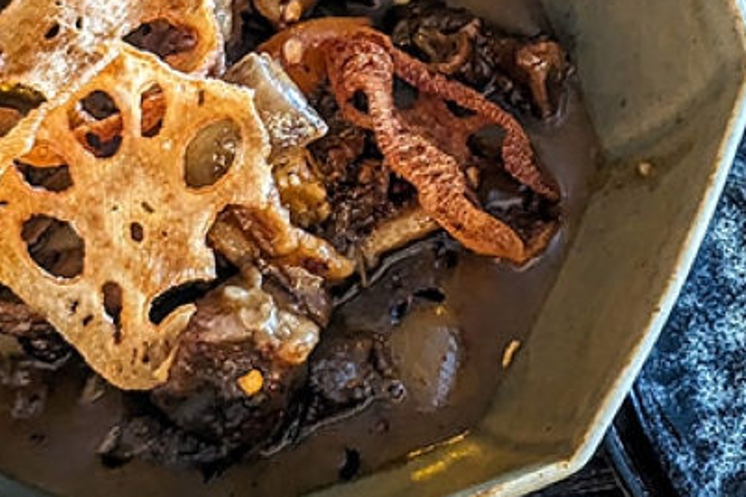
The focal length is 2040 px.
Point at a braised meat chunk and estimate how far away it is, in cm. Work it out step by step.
Pixel: (485, 56)
Opposite edges: (394, 15), (561, 91)
Apparent size = √((561 − 394)² + (91 − 15)²) = 183 px
Actual size ≈ 3.5 cm
Depth = focal length × actual size / apparent size = 2040 × 3.5 / 183 = 39.0 cm
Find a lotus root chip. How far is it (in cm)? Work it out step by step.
Pixel: (123, 206)
Opposite edges: (49, 321), (208, 80)
Apparent size = √((208 − 49)² + (321 − 80)²) = 289 px
Actual size ≈ 5.0 cm
Depth = focal length × actual size / apparent size = 2040 × 5.0 / 289 = 35.3 cm
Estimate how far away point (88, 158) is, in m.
0.349
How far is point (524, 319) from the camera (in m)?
0.378
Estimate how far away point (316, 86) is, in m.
0.373
